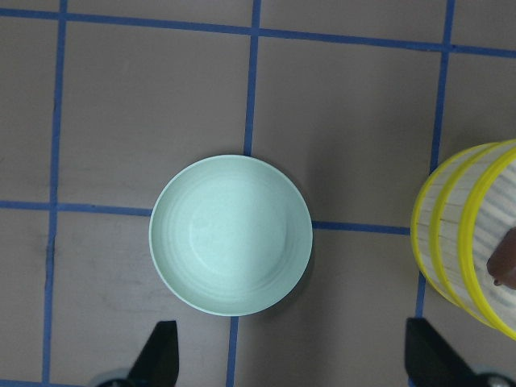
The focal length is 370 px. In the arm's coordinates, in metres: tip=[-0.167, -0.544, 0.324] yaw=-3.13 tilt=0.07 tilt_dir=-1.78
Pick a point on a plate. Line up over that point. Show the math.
Plate: pixel (230, 229)
Going straight down, the gripper lands at: (266, 230)
Error right in the image ≈ -0.047 m
Error up in the image ≈ 0.002 m
Image right, in the arm's axes = (cos(yaw), sin(yaw)) = (cos(-3.13), sin(-3.13)) = (-1.000, -0.012)
Image up, in the arm's axes = (-sin(yaw), cos(yaw)) = (0.012, -1.000)
Move = error right · image right + error up · image up = -0.047 · (-1.000, -0.012) + 0.002 · (0.012, -1.000) = (0.047, -0.001) m
Goal = tip + move = (-0.167, -0.544) + (0.047, -0.001) = (-0.120, -0.545) m
Distance to move = √(0.047² + (-0.001)²) = 0.047 m
Lined up before the move (within 0.02 m)? 0.047 ≥ 0.02, so no
